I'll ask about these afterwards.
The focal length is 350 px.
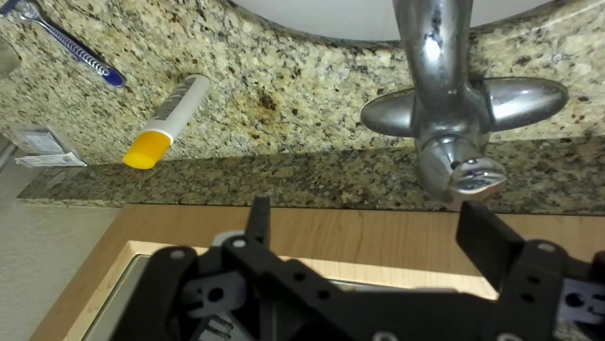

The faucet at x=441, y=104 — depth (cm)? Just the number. 22.1
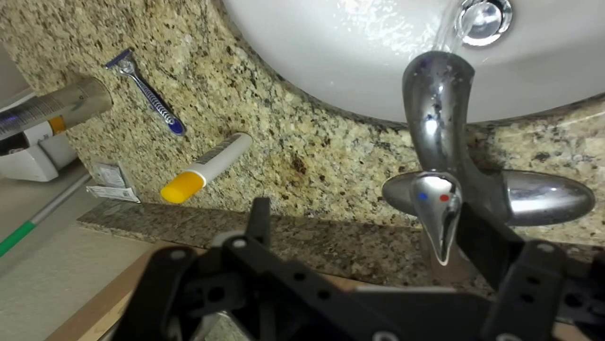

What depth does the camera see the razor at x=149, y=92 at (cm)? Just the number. 45.2
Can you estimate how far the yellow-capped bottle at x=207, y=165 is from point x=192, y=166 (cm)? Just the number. 1.6
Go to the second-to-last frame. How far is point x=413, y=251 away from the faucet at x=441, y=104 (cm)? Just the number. 11.8
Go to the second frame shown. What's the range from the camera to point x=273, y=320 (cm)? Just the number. 9.8
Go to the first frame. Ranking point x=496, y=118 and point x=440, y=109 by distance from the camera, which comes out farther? point x=496, y=118
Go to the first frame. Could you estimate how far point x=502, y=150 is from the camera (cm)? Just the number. 30.5
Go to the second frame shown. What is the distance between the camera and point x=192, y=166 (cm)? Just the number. 35.8
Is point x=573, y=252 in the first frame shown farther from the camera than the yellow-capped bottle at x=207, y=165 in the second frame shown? no
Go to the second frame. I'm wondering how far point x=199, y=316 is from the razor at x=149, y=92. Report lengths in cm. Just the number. 40.8
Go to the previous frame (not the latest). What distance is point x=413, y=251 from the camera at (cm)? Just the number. 27.4
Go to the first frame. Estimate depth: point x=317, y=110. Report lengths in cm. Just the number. 35.0
